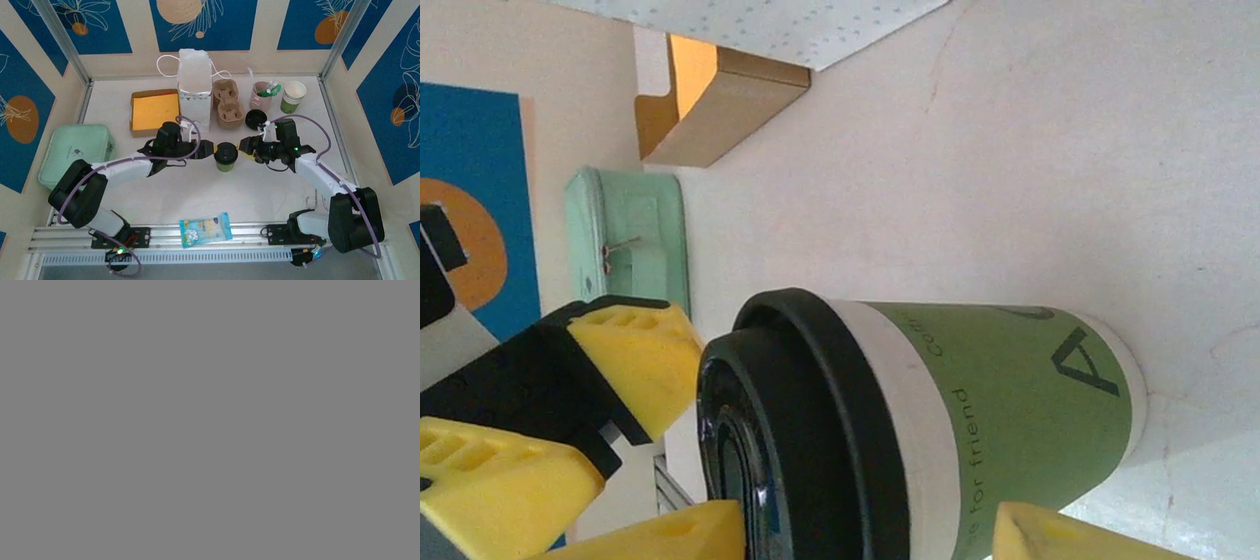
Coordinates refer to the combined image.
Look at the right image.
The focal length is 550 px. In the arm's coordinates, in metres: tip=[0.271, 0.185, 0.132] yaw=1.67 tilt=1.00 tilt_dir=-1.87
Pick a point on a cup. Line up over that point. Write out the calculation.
Cup: pixel (975, 418)
Where the gripper would land: (1202, 415)
Error right in the picture ≈ -0.012 m
Error up in the picture ≈ 0.010 m
Picture right, in the arm's axes = (cos(yaw), sin(yaw)) = (cos(1.67), sin(1.67)) = (-0.099, 0.995)
Picture up, in the arm's axes = (-sin(yaw), cos(yaw)) = (-0.995, -0.099)
Move = error right × picture right + error up × picture up = -0.012 × (-0.099, 0.995) + 0.010 × (-0.995, -0.099) = (-0.009, -0.013) m
New position = tip + move = (0.271, 0.185) + (-0.009, -0.013) = (0.262, 0.172) m
Distance to move = √((-0.009)² + (-0.013)²) = 0.016 m
Lined up before the move (within 0.02 m)? 0.016 < 0.02, so yes
